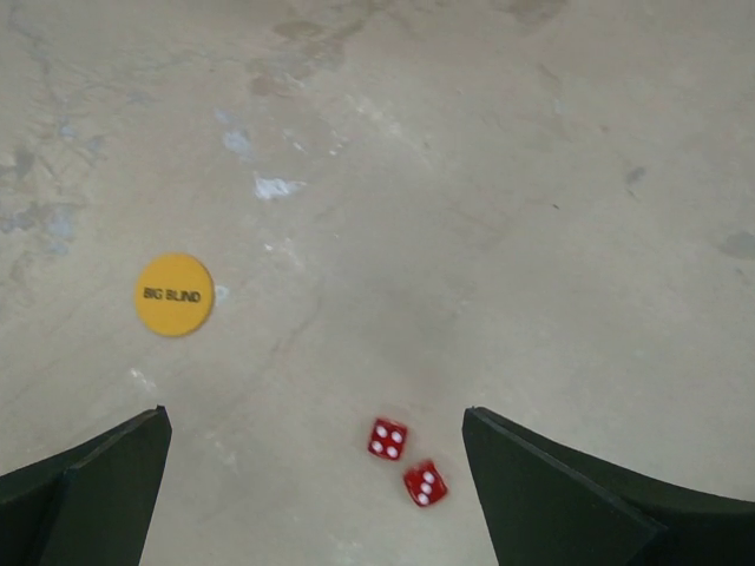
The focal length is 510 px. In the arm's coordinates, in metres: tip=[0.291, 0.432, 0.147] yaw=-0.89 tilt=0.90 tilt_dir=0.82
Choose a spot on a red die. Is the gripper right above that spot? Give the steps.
Red die: at (386, 445)
Where the gripper would land: (359, 392)
Gap right in the picture ≈ 0.015 m
Gap up in the picture ≈ -0.025 m
Picture right, in the arm's axes = (cos(yaw), sin(yaw)) = (cos(-0.89), sin(-0.89)) = (0.629, -0.777)
Picture up, in the arm's axes = (-sin(yaw), cos(yaw)) = (0.777, 0.629)
Move = gap right × picture right + gap up × picture up = 0.015 × (0.629, -0.777) + (-0.025) × (0.777, 0.629) = (-0.010, -0.027) m
Goal = tip + move = (0.291, 0.432) + (-0.010, -0.027) = (0.281, 0.405) m
Distance to move = √((-0.010)² + (-0.027)²) = 0.029 m
Lined up (within 0.02 m)? 0.029 ≥ 0.02, so no
